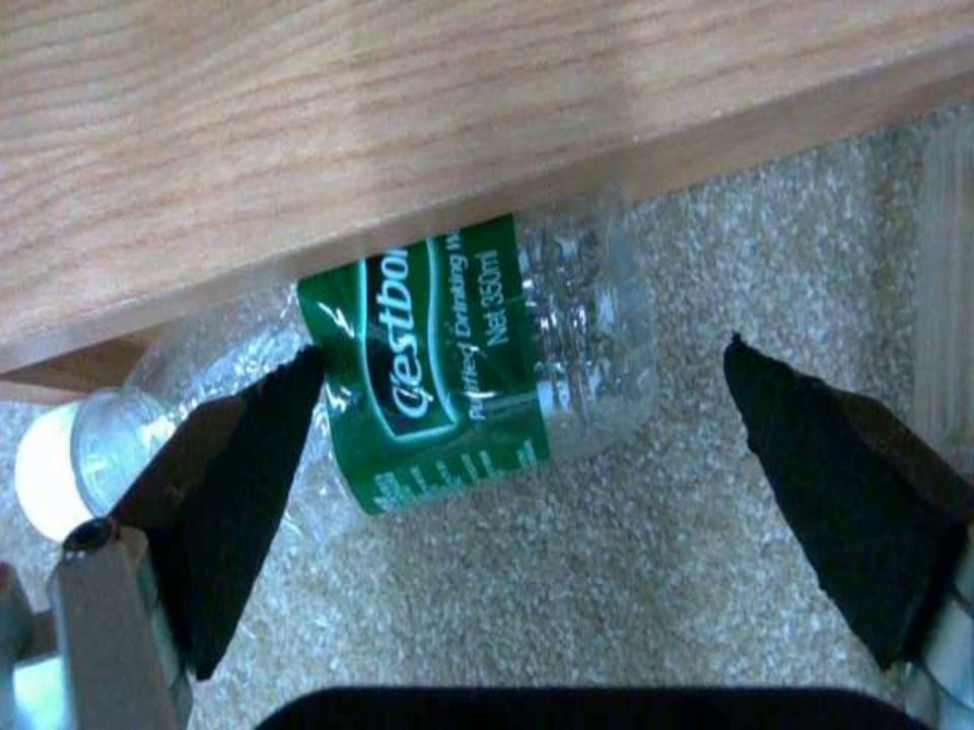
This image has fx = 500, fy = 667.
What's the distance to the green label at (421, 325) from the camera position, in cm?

11.5 cm

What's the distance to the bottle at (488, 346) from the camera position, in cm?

11.4 cm

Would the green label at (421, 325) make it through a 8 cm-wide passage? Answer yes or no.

Yes

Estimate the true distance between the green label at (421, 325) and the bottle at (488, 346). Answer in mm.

16 mm

